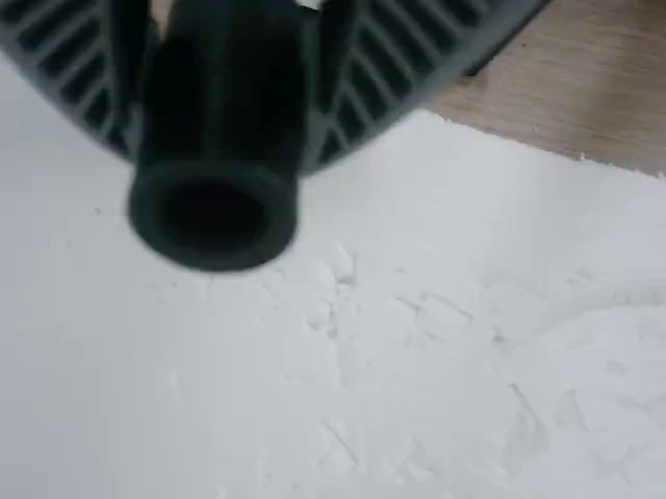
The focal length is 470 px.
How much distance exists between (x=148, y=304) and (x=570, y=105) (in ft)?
0.74

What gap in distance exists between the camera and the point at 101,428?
0.898 ft

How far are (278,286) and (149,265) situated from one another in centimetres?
6.7

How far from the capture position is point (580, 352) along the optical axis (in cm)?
24.1

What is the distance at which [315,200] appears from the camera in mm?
227

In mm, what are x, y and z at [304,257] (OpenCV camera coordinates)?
(-11, 8, 237)

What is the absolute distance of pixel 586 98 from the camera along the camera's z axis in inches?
8.11

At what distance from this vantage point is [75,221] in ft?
0.78

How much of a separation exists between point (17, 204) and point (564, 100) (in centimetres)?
26.2

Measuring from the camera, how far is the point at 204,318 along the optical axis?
0.819ft

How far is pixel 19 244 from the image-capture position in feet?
0.80

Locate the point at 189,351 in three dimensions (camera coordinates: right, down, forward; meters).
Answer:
(-0.074, 0.060, 0.256)

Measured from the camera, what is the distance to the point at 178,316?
0.821 ft

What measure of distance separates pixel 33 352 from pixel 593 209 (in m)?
0.30
